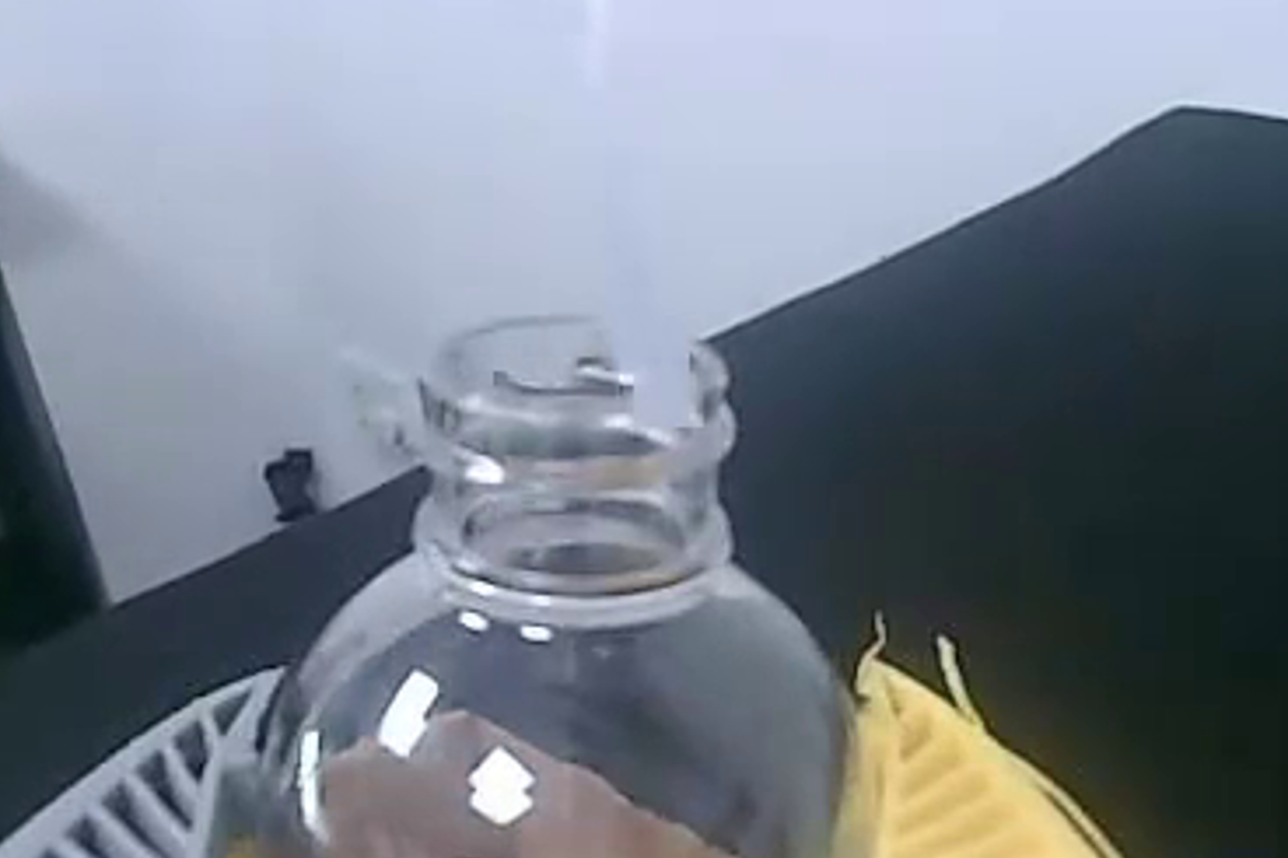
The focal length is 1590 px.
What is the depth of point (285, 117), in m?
1.499
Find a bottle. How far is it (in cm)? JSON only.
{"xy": [561, 838], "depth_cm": 10.4}
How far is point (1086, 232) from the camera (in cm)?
65.4
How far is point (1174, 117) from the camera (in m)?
0.770
